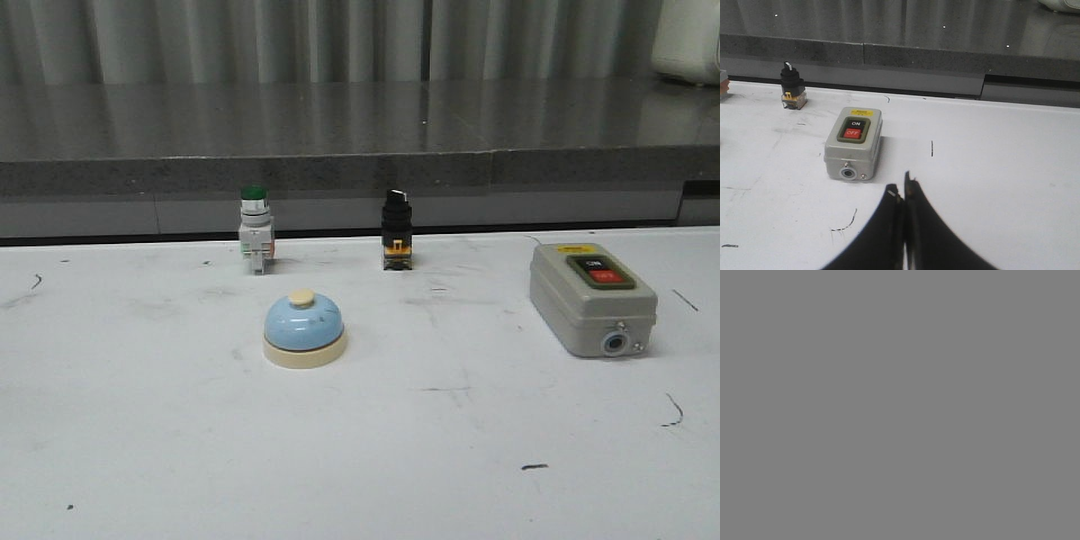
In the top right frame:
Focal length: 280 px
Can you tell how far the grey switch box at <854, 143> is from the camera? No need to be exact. Approximately 32 cm
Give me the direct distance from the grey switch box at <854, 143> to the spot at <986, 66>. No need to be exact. Approximately 29 cm
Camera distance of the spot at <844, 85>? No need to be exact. Approximately 55 cm
